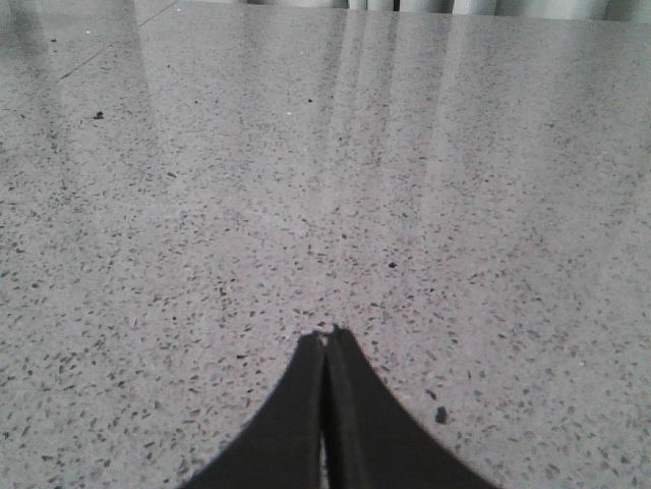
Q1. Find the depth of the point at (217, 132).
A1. 30.0 centimeters

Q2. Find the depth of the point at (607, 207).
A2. 24.3 centimeters

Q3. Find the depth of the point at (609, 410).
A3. 15.4 centimeters

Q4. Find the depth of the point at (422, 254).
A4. 21.2 centimeters

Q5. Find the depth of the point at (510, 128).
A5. 31.1 centimeters

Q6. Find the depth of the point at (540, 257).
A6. 21.2 centimeters

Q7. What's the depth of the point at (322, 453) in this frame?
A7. 10.1 centimeters

